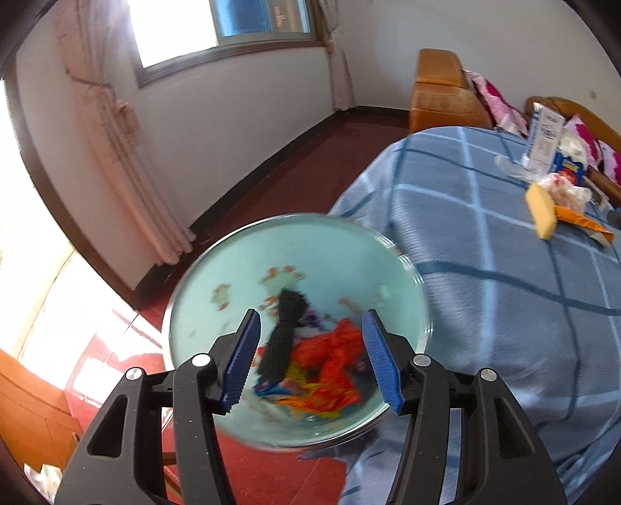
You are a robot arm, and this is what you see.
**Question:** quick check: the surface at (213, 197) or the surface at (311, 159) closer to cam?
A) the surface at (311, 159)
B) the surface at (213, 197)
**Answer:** B) the surface at (213, 197)

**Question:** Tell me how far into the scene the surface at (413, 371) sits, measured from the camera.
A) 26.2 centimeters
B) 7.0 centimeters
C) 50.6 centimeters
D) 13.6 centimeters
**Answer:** B) 7.0 centimeters

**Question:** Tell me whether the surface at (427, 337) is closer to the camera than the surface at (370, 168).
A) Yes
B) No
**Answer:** A) Yes

